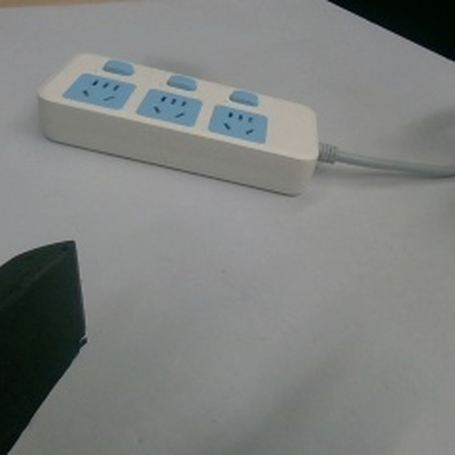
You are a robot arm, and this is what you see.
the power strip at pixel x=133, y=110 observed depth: 0.238 meters
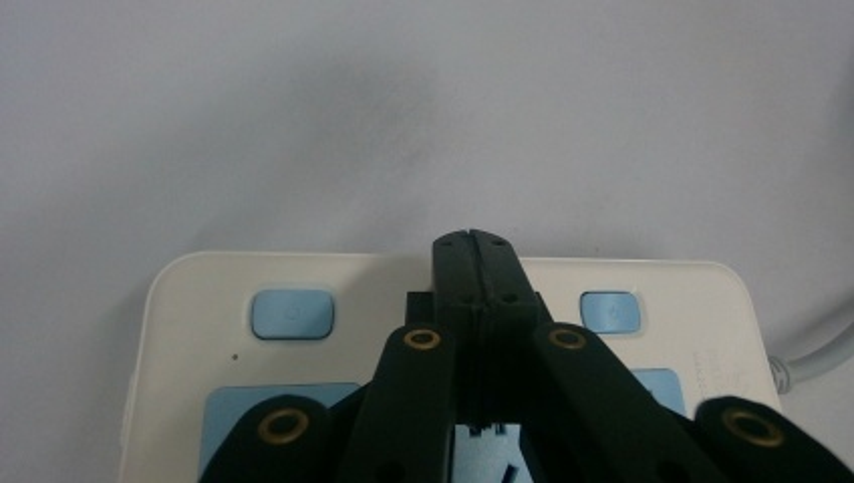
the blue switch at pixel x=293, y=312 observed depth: 0.105 meters
